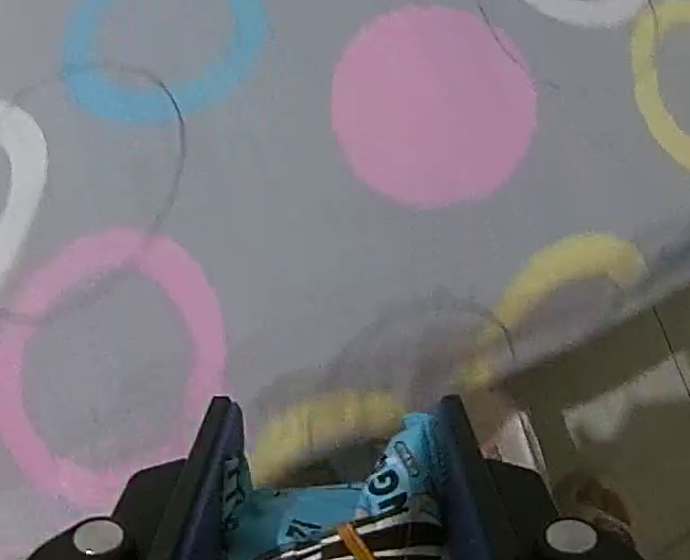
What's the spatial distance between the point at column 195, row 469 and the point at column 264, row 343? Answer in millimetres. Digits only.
155
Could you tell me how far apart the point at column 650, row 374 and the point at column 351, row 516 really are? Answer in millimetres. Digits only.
748
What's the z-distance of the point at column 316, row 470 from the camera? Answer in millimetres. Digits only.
269
